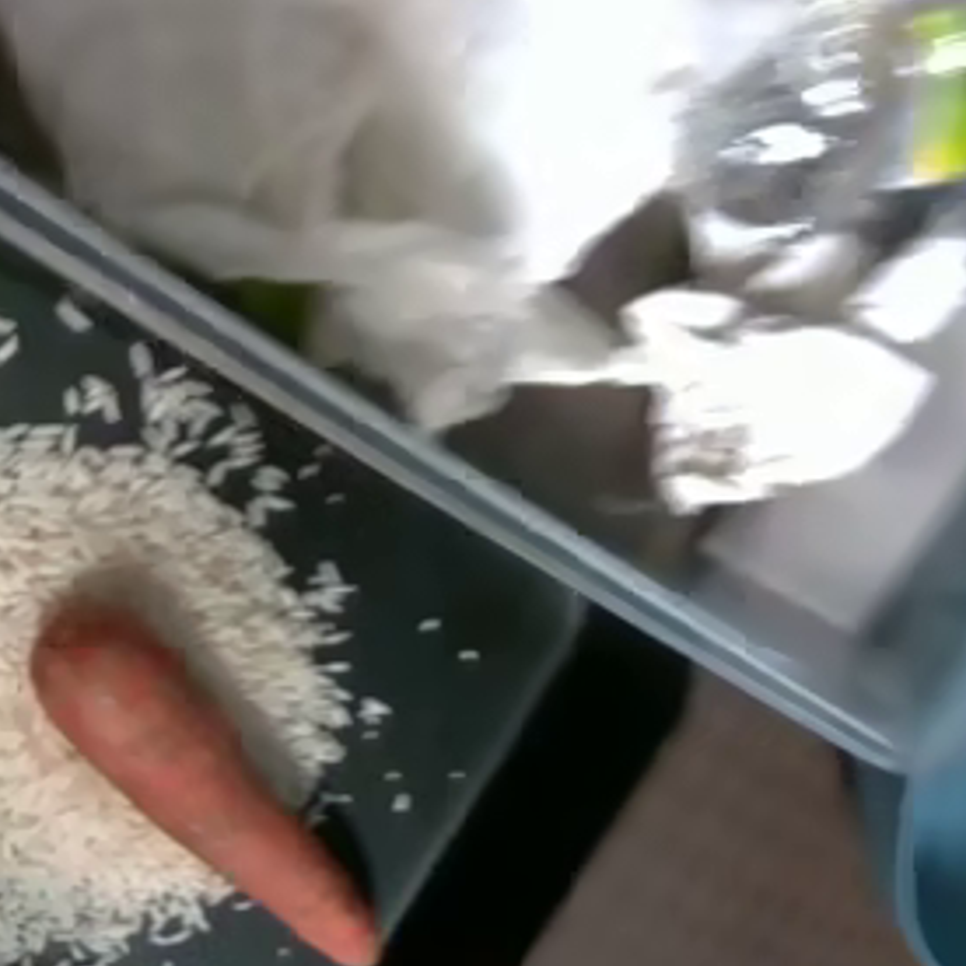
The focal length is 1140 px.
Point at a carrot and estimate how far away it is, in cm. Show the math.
Position in the image: (127, 705)
Edges: (168, 835), (247, 756)
Apparent size = sqrt((247 - 168)^2 + (835 - 756)^2) = 112 px
Actual size ≈ 2.4 cm
Depth = focal length * actual size / apparent size = 1140 * 2.4 / 112 = 24.4 cm
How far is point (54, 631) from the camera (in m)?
0.224
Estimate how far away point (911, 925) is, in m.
0.335
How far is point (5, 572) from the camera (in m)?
0.232
